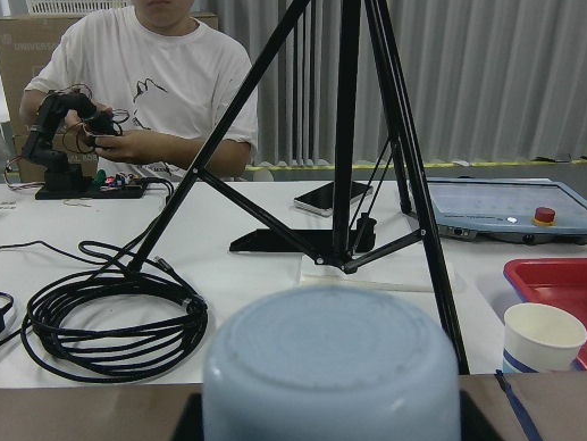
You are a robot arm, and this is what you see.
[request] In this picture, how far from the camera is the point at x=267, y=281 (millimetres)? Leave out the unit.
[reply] 731
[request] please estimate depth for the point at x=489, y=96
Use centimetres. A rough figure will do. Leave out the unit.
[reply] 334
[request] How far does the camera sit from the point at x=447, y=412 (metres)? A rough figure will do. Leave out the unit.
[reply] 0.11
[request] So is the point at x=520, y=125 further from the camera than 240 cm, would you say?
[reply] Yes.
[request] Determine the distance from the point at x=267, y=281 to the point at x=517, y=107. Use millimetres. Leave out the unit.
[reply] 3134
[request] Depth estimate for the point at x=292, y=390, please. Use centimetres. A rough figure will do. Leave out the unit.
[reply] 10
